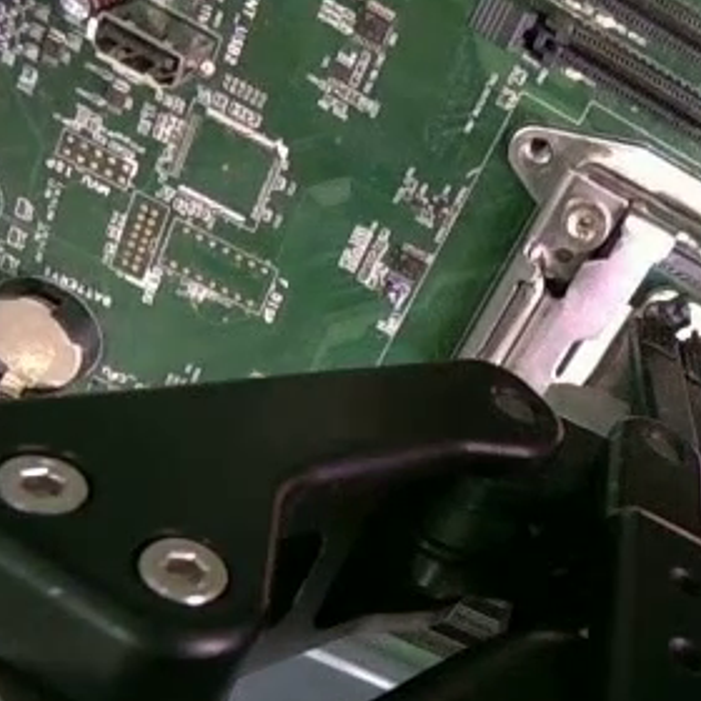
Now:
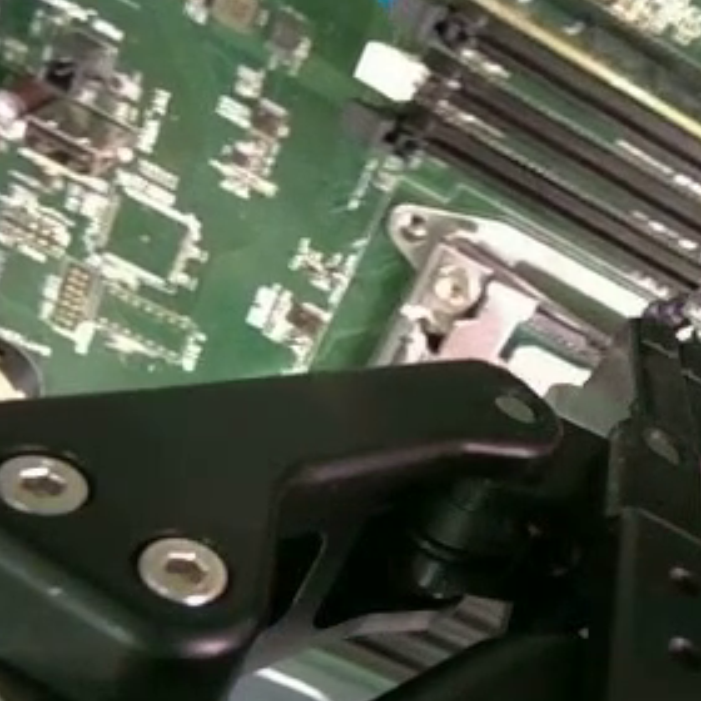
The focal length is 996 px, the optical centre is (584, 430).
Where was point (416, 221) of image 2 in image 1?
[540, 145]
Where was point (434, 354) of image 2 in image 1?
[551, 300]
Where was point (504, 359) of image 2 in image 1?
[627, 311]
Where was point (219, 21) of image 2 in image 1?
out of view
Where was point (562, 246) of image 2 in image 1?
out of view
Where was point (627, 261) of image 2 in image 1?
out of view
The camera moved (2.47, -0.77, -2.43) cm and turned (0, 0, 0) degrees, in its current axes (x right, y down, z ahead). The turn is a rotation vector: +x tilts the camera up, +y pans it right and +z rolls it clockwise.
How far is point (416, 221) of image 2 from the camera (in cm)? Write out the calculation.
In image 1: (540, 145)
Lens distortion: small
With the camera's turn undone = (540, 145) rotated by (0, 0, 0) degrees = (540, 145)
Shift in x = 540 - 416 = 124 px
Pixels from centre = 540 - 584 = -44 px
Depth = (focal length * move right - pixels from centre * move ahead) / shift = (996 * 2.47 - (-44) * (-2.43)) / 124 = (2460.12 - 106.92) / 124 = 2353.2 / 124 = 19.0 cm
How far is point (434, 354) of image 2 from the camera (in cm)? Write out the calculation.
In image 1: (551, 300)
Lens distortion: small
With the camera's turn undone = (551, 300) rotated by (0, 0, 0) degrees = (551, 300)
Shift in x = 551 - 434 = 117 px
Pixels from centre = 551 - 584 = -33 px
Depth = (focal length * move right - pixels from centre * move ahead) / shift = (996 * 2.47 - (-33) * (-2.43)) / 117 = (2460.12 - 80.19) / 117 = 2379.93 / 117 = 20.3 cm
